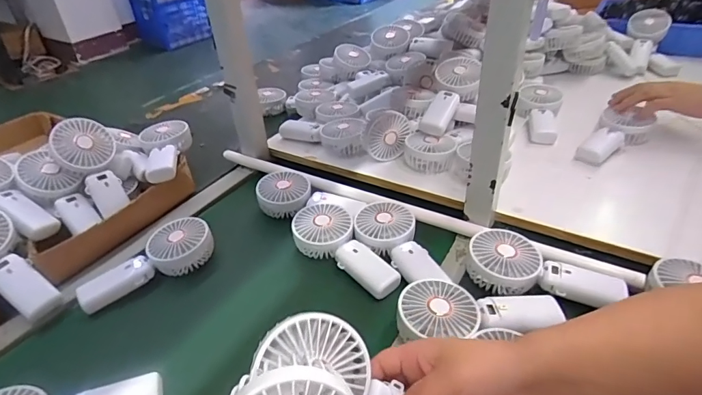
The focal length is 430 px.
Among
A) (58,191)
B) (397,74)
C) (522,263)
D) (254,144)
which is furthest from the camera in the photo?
(397,74)

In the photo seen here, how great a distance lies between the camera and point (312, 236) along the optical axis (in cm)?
60.6

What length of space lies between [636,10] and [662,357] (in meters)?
1.019

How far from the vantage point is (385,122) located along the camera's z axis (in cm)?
72.3

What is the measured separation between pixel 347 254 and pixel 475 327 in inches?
7.80

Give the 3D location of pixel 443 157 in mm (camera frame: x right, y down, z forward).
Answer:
(150, -65, 699)

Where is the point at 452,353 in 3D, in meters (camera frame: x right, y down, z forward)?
(0.080, 0.123, 0.339)

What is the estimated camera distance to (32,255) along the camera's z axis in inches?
22.55

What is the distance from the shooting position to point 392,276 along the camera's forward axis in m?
0.555

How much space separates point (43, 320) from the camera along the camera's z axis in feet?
1.783

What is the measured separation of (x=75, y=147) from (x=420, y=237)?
0.538 meters

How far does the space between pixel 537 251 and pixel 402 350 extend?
267mm

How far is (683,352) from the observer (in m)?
0.349

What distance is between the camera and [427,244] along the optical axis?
2.073ft

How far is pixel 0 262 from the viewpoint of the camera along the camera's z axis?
1.814 ft

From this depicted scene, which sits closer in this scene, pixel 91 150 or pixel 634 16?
pixel 91 150

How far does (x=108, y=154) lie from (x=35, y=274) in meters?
0.213

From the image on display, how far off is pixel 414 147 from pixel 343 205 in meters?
0.156

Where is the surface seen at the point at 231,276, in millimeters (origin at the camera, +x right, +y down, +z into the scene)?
(-173, 114, 622)

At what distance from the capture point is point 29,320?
54.0cm

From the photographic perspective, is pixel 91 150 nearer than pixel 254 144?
Yes

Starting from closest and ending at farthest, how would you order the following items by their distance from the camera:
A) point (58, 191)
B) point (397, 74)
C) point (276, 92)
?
point (58, 191) → point (397, 74) → point (276, 92)

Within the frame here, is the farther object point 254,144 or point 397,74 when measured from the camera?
point 397,74
